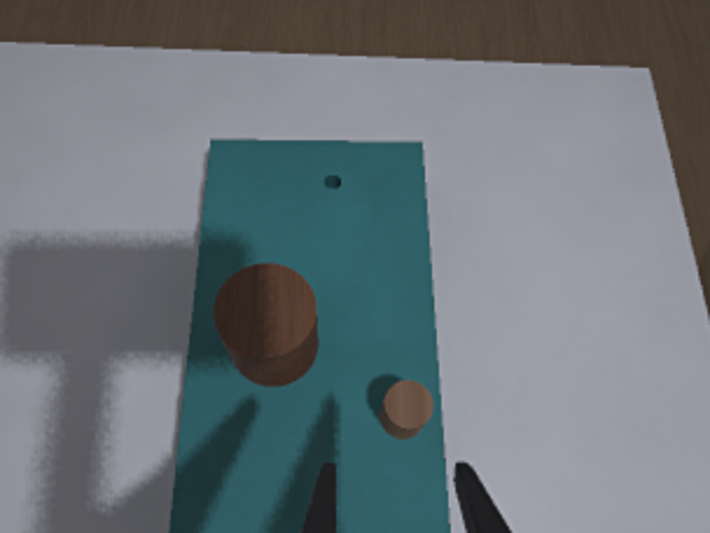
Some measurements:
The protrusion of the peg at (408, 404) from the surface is 1.9 centimeters.
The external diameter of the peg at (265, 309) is 3.1 centimeters.
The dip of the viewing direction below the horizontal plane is 63°.
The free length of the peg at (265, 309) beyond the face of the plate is 3.3 centimeters.
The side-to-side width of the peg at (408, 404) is 1.5 centimeters.
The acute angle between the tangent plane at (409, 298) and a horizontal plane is 0°.
